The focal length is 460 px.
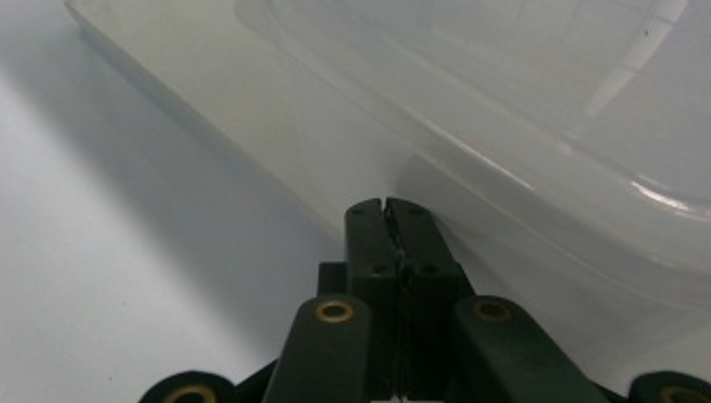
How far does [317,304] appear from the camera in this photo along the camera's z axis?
7.3 cm

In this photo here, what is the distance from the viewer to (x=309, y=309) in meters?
0.072

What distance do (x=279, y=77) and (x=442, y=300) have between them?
131 millimetres

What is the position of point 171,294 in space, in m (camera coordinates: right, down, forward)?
(-0.059, 0.030, 0.146)

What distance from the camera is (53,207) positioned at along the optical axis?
6.49 inches

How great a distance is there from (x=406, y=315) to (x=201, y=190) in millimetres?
115

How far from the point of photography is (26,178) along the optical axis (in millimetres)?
172

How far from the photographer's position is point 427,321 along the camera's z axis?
0.254ft

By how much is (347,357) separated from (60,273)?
0.132 metres

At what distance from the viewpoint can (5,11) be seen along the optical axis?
0.232m

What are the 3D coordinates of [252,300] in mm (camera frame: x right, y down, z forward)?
(-33, 32, 145)

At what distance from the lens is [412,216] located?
9.8 centimetres

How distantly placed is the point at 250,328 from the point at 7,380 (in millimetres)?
72

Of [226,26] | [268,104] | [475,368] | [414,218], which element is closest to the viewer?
[475,368]

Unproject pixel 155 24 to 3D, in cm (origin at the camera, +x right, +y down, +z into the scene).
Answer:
(-8.8, -7.8, 20.0)

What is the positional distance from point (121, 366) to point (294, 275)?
5.8 cm

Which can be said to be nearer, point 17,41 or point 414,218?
point 414,218

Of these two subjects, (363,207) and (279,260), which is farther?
(279,260)

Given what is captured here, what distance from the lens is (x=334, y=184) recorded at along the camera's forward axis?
0.151 meters

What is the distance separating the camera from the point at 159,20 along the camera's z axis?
0.202 meters

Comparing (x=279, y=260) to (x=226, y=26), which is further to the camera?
(x=226, y=26)

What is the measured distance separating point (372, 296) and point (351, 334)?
0.013 metres

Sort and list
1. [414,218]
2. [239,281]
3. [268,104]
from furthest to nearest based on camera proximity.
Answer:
[268,104] → [239,281] → [414,218]
